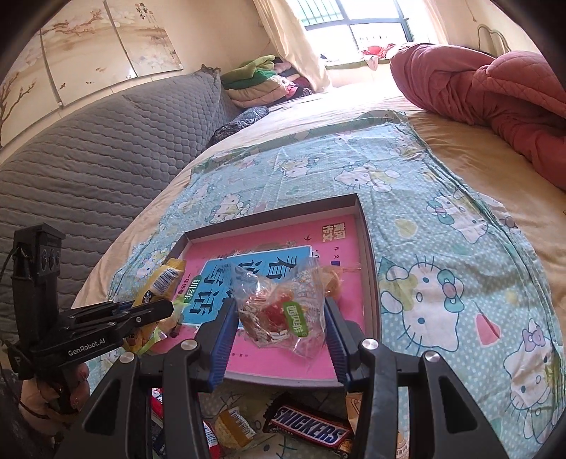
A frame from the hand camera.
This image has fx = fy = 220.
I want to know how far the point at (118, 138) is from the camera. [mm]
634
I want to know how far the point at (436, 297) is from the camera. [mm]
164
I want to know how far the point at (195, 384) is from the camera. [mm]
64
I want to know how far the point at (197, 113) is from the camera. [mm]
1088
